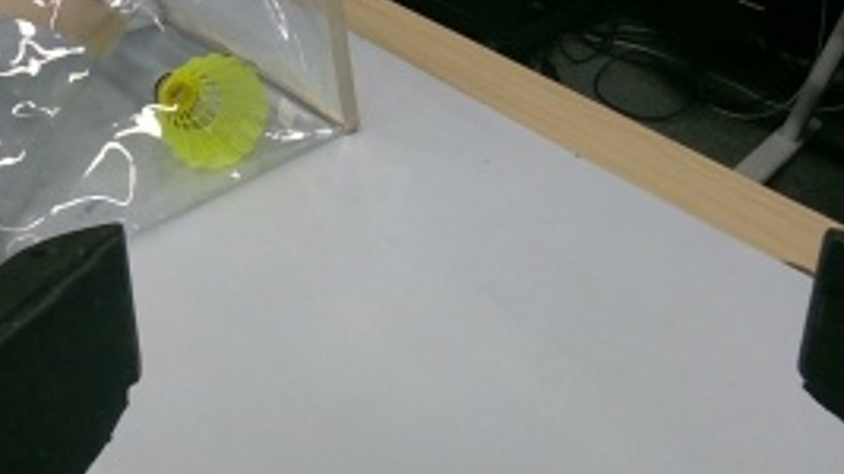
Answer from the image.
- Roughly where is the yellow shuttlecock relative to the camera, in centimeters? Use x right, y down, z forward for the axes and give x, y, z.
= (-11.8, -6.8, 40.2)
